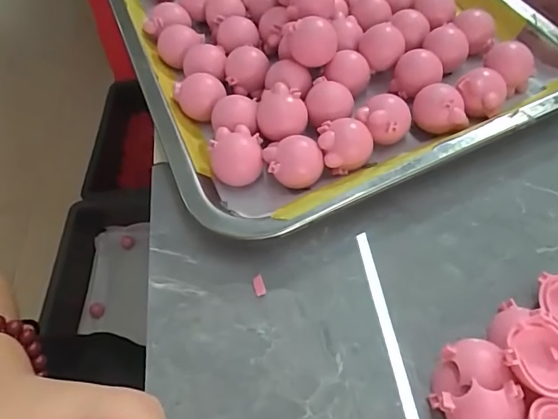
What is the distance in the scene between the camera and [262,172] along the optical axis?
25.6 cm

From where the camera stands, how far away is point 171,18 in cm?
30.8

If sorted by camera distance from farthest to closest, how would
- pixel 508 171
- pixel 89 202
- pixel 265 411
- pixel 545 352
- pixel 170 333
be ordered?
pixel 89 202, pixel 508 171, pixel 170 333, pixel 265 411, pixel 545 352

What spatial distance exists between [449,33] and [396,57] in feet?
0.13

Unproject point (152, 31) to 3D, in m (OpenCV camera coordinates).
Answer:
(-0.090, -0.127, 0.318)

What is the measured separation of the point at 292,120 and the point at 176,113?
7.6cm

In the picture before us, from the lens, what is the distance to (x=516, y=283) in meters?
0.21

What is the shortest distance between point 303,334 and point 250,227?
5.7 cm

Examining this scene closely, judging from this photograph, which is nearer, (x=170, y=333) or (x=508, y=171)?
(x=170, y=333)

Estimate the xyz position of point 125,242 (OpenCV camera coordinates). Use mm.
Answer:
(-366, 77, 1117)

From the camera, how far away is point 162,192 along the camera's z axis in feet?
0.87

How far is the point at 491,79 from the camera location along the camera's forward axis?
0.25 m

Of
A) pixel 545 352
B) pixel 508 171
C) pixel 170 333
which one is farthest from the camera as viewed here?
pixel 508 171

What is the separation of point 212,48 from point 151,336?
0.18 meters

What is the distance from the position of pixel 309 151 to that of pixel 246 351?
0.349ft

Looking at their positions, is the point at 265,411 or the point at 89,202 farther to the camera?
the point at 89,202

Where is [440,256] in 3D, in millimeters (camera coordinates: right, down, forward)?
(84, 24, 227)

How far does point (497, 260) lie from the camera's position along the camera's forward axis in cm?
22.2

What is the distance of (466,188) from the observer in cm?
24.6

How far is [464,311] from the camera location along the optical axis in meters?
0.21

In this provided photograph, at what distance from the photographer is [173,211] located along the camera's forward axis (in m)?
0.26

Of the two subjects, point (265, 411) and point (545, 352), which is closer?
point (545, 352)

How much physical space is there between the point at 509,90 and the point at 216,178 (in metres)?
0.19
